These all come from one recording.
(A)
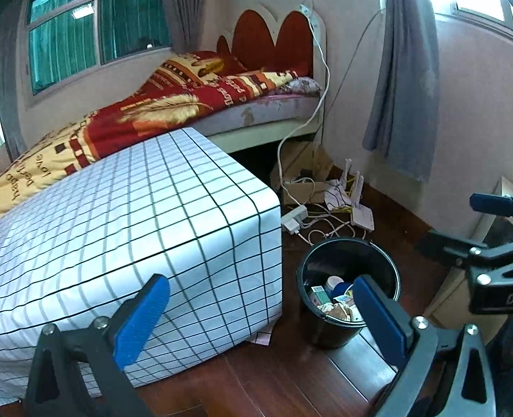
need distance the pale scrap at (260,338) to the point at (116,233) Best guess: 47.1 cm.
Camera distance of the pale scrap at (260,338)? 53.6 cm or so.
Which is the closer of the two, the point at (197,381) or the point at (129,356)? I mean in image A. Going with the point at (129,356).
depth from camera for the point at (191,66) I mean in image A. Around 127.4 cm.
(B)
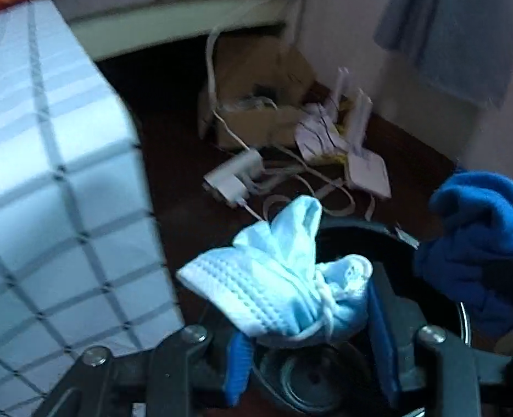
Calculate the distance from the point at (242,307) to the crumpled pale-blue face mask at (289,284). ~1.6 cm
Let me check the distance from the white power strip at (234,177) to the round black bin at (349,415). Best guess: 49.6 cm.
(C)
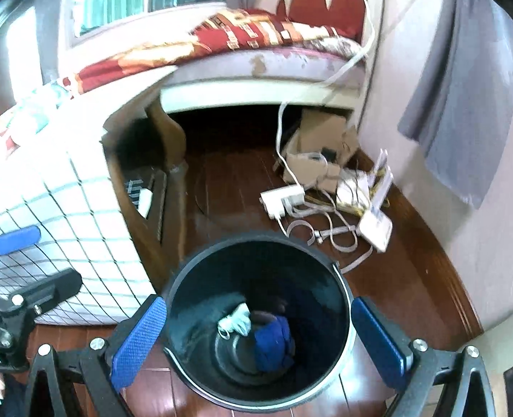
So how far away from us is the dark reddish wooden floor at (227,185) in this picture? 79.2 cm.
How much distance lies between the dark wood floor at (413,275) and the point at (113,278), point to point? Around 74.4 cm.
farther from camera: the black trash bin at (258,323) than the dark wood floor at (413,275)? No
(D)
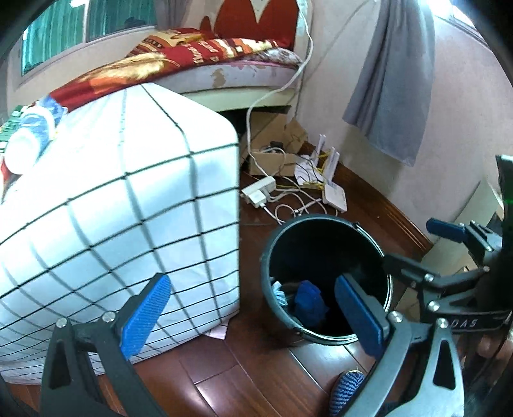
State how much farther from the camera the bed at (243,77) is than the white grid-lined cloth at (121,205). I'd say 52.0 cm.
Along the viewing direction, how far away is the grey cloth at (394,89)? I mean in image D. Roughly 36.6 cm.
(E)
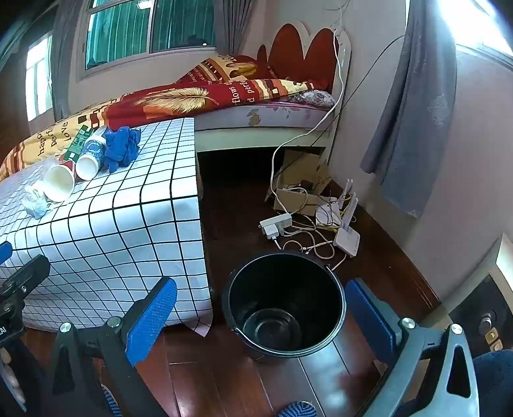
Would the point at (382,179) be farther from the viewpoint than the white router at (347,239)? No
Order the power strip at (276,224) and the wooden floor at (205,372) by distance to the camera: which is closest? Going with the wooden floor.
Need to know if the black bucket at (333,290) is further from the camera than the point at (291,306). No
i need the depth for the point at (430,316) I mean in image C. The depth is 42.2 cm.
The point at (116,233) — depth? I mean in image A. Maybe 27.8 cm.
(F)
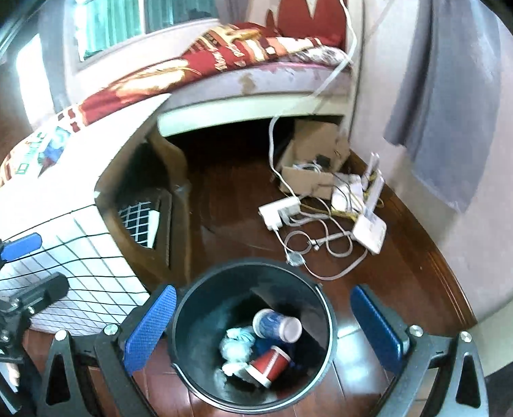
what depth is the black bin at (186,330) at Somewhere near 28.2 cm.
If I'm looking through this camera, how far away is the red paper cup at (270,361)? The red paper cup at (270,361) sits about 31.8 cm away.
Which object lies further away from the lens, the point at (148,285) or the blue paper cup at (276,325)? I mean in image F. The blue paper cup at (276,325) is the more distant one.
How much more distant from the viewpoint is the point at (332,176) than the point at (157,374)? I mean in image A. The point at (332,176) sits 79.6 cm further back.
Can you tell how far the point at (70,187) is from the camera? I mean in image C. 16.7 cm or so.
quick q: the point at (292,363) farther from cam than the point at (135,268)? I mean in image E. Yes
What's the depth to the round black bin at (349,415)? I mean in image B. Somewhere near 41.2 cm.
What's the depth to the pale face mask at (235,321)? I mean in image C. Estimated at 42.1 cm.
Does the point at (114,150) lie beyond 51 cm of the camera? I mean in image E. No
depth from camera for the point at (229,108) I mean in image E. Its depth is about 73.7 cm.
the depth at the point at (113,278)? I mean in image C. It's about 25.3 cm away.
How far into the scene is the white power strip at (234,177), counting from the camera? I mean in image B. I'd say 69.3 cm.
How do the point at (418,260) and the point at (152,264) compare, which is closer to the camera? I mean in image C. The point at (152,264) sits closer.
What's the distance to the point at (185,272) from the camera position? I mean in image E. Approximately 33.1 cm.
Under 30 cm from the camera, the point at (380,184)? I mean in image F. No
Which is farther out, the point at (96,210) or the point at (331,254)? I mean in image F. Looks like the point at (331,254).
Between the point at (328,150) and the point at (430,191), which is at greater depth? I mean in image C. The more distant is the point at (328,150).
